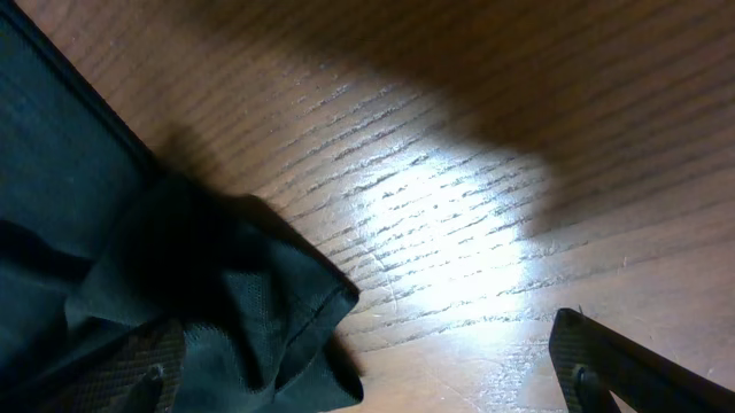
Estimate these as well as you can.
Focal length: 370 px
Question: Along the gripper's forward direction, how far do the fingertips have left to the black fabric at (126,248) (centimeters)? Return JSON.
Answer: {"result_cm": 2.8}

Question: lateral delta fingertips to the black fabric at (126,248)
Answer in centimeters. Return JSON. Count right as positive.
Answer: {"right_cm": -7.5}

